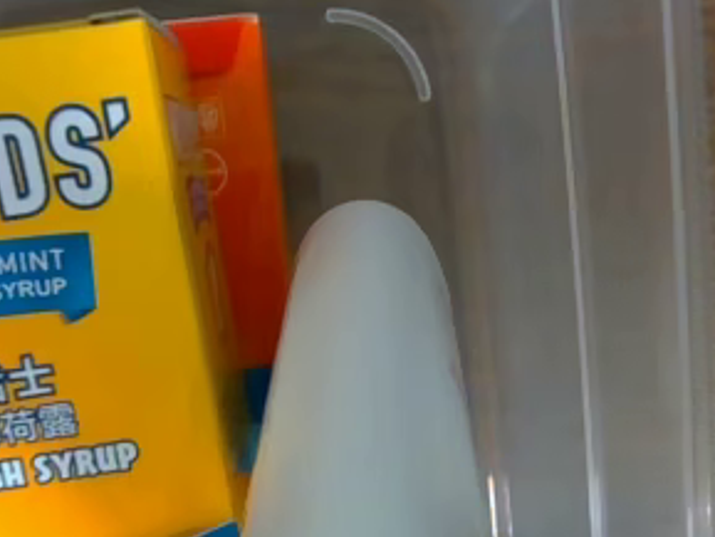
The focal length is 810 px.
Of the pair point (63, 77) and point (402, 53), the one farther out is point (402, 53).
Comparing how far point (577, 127) and point (112, 412) are from the camera, the nearer is point (112, 412).
The image puts point (681, 493) at a depth of 22.1 cm.
